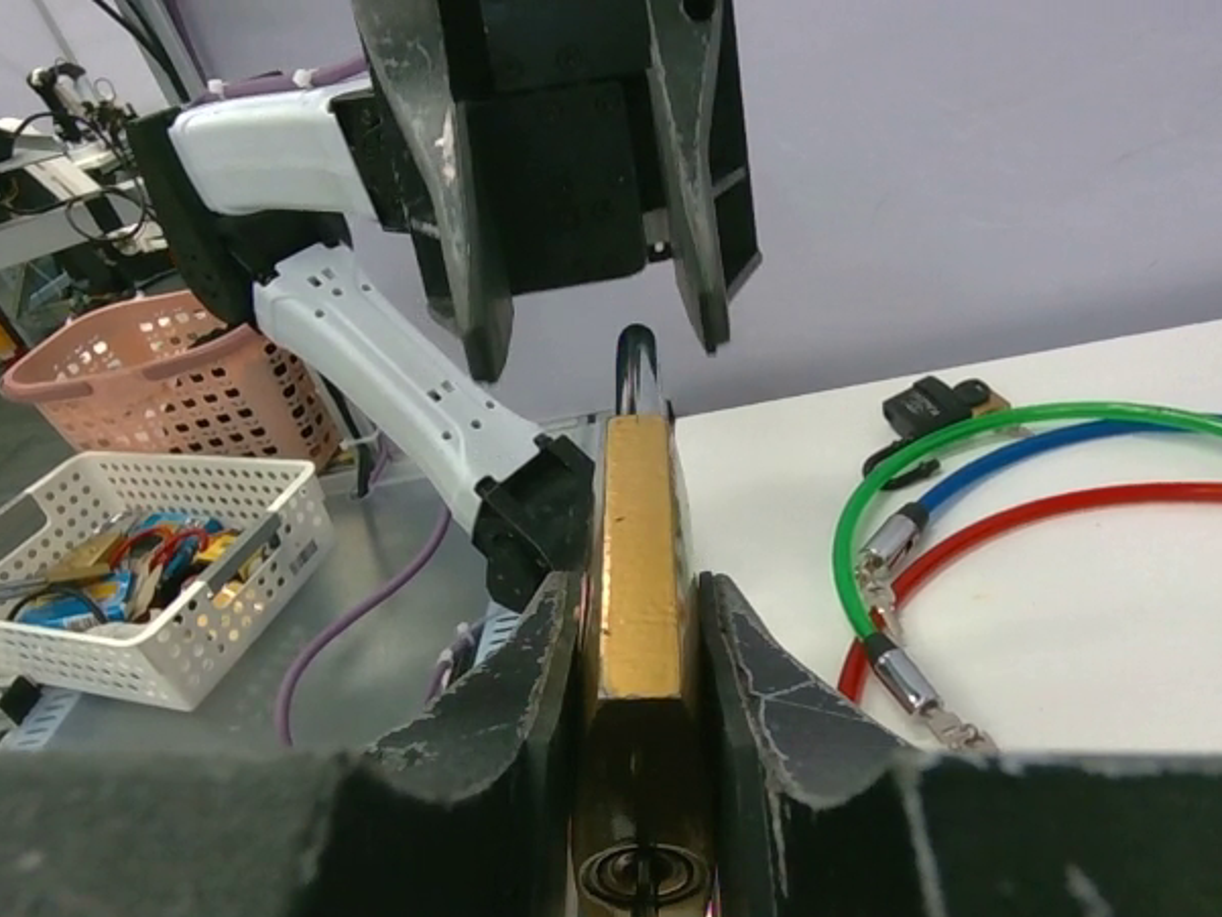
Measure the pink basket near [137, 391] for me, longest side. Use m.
0.296 m.
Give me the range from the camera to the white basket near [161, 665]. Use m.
0.602 m.
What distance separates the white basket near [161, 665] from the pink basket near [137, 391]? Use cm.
31.1 cm.
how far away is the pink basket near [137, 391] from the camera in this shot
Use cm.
79.1 cm.
